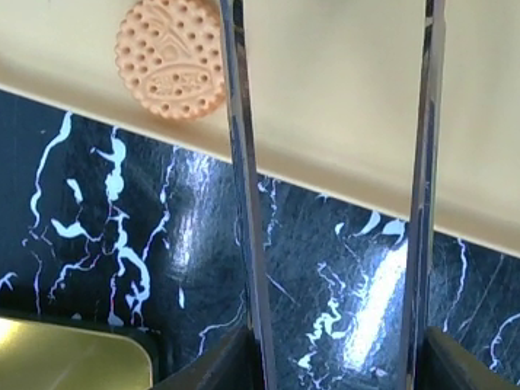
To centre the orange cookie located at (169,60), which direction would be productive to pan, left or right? Left
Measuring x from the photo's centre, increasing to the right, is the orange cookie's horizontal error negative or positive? Negative
